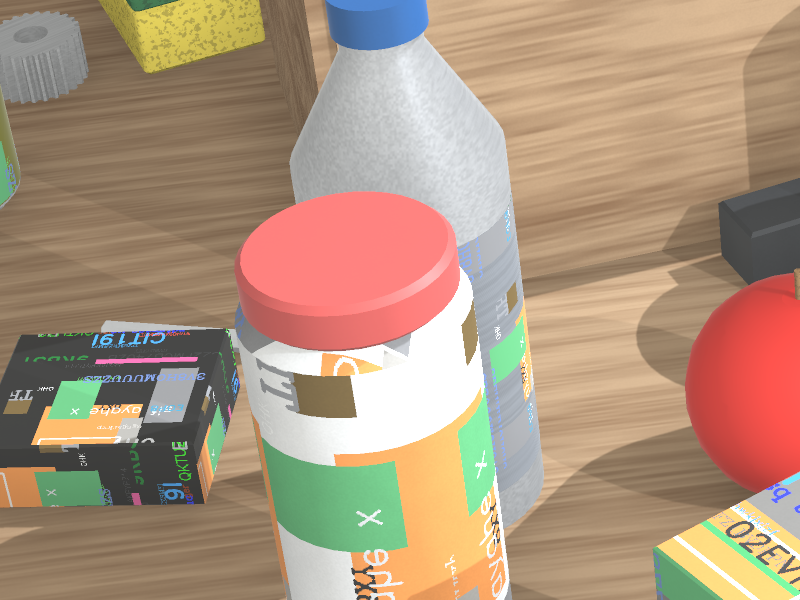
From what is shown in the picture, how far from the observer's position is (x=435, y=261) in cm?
73.6

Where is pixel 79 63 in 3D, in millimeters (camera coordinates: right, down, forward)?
(-139, -103, 1160)

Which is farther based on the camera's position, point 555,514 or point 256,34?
point 256,34

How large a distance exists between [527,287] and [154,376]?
151 mm

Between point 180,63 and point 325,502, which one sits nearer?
point 325,502

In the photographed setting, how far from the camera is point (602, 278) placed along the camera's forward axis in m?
0.988

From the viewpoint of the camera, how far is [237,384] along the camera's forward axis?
3.127ft

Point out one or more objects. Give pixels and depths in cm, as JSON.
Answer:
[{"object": "jar", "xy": [370, 402], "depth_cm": 73.6}]

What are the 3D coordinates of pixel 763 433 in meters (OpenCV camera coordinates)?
(0.112, 0.041, 0.828)

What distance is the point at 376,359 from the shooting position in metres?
0.732

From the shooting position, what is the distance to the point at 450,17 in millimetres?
931

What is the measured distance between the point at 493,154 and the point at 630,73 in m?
0.158

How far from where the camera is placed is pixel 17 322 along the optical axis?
1.012 metres

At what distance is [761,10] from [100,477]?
286 mm

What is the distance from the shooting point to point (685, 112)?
0.969 meters

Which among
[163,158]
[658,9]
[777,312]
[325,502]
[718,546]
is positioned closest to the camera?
[718,546]

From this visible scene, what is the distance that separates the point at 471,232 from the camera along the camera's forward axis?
81.1 cm

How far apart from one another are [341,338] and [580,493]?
181mm
